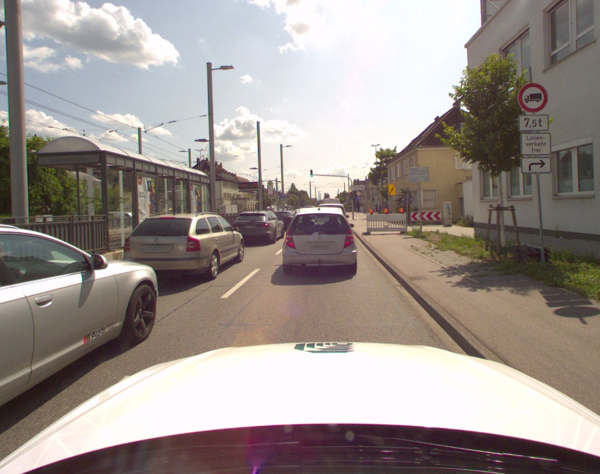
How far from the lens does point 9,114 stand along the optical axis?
7.02m

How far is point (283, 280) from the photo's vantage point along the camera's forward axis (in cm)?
789

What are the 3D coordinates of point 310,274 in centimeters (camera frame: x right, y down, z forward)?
(26, 84, 836)

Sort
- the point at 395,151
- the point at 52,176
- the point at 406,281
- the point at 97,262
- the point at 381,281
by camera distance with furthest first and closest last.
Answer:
the point at 395,151, the point at 52,176, the point at 381,281, the point at 406,281, the point at 97,262

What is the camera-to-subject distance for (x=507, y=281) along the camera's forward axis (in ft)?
20.7

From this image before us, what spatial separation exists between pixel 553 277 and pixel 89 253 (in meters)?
6.62

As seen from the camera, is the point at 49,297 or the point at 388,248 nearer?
the point at 49,297

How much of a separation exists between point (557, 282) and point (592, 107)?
799 centimetres

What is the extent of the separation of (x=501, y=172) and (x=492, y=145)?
1.14m

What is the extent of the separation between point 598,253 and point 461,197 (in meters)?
20.0

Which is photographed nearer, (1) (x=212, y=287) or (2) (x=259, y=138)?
(1) (x=212, y=287)

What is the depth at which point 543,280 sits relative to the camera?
232 inches

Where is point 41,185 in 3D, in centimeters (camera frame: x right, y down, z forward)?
(-2455, -496, 3535)

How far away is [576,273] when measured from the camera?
19.0 feet

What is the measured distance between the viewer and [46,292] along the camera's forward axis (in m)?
2.94

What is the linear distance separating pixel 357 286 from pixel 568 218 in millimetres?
9438

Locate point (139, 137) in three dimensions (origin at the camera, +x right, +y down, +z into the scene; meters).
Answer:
(-13.75, -8.53, 31.05)

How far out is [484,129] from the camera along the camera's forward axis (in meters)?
8.77

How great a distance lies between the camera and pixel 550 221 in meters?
12.7

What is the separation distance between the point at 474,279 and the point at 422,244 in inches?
248

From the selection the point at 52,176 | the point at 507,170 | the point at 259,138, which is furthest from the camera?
the point at 52,176

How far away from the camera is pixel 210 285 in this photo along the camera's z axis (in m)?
7.46

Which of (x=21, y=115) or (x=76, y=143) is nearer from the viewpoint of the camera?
(x=21, y=115)
